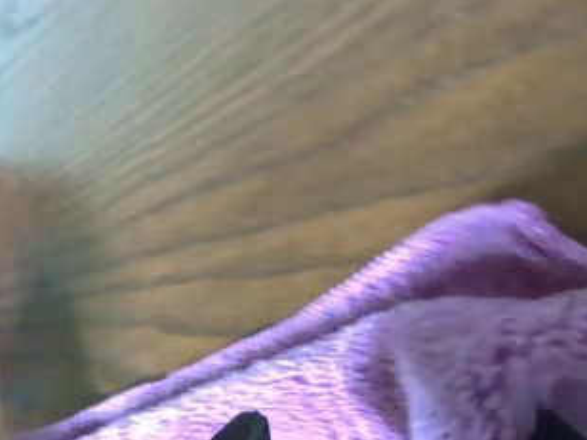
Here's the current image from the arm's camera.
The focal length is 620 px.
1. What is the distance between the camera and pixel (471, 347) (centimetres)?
The depth is 9.1 centimetres.
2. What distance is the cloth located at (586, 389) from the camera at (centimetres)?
That's 8.9 centimetres.
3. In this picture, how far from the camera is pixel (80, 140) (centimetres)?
I'd say 30.0 centimetres.
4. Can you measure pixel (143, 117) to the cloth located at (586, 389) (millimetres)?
Around 205 millimetres.
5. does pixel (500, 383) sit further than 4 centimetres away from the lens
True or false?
True
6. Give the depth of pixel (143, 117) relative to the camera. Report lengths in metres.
Maybe 0.254 metres.
